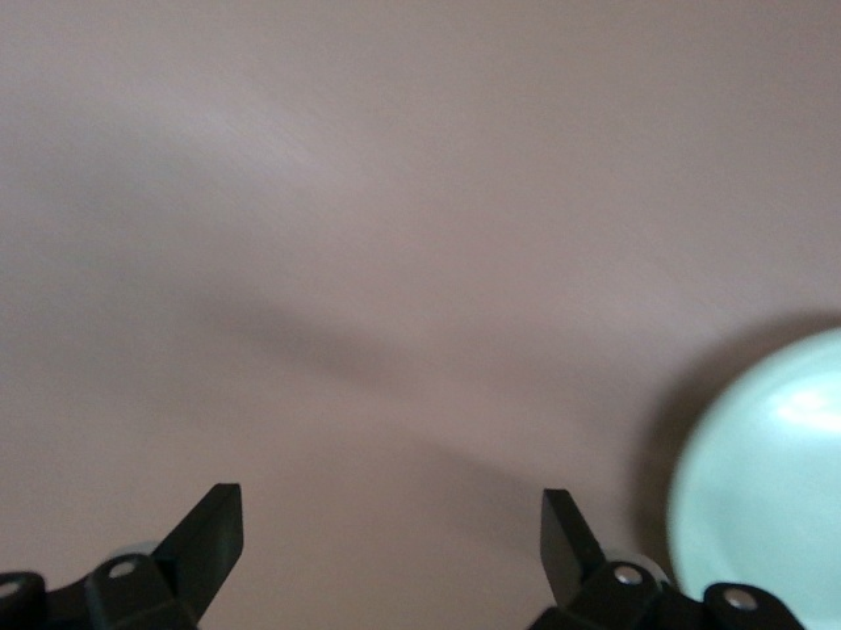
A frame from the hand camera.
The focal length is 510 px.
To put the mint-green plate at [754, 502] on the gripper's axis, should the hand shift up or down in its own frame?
down
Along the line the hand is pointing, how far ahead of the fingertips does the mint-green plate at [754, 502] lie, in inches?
4.0
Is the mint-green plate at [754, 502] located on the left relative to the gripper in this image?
No
